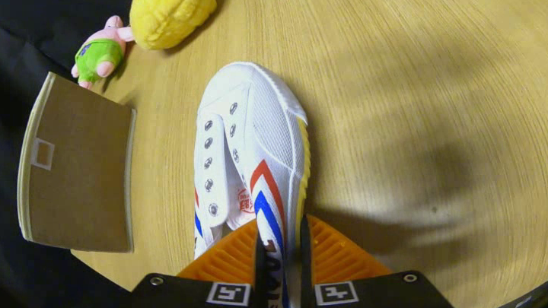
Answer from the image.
Question: What's the range from the camera to pixel <166, 166>? [cm] Tell me briefly.
Answer: Pixel <166, 166> sits about 31 centimetres away.

Question: quick q: pixel <477, 201> farther from cam than pixel <243, 26>?
Answer: No

Question: Let me check the distance from pixel <374, 77> to pixel <166, 166>. [cm] Tell me briefly.
Answer: About 27 centimetres apart.

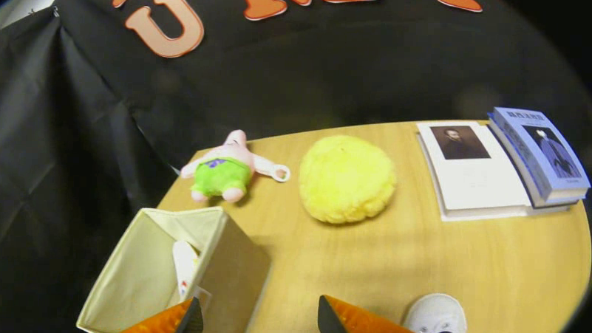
Question: What's the range from the camera to pixel <448, 287>? [cm] Tell me briefly.
Answer: Pixel <448, 287> sits about 26 centimetres away.

Question: quick q: pixel <130, 107> farther from cam than pixel <374, 187>?
Answer: Yes

Question: Let me check the distance from pixel <130, 107> to pixel <299, 94>. [cm] Tell me briefly.
Answer: About 78 centimetres apart.

